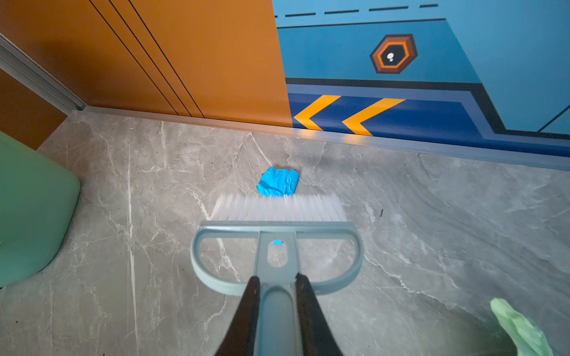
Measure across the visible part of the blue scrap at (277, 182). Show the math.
Actual span ≈ 5.3 cm
Endpoints: (259, 180), (296, 185)
Apparent span = √((296 − 259)² + (185 − 180)²) = 37 px
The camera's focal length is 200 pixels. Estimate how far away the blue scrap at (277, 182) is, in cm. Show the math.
Depth = focal length × actual span ÷ apparent span = 200 × 5.3 ÷ 37 = 28.6 cm
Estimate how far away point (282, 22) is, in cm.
23.5
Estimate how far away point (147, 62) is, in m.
0.354
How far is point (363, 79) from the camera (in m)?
0.262
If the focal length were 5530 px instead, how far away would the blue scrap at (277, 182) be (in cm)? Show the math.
Depth = focal length × actual span ÷ apparent span = 5530 × 5.3 ÷ 37 = 792.1 cm
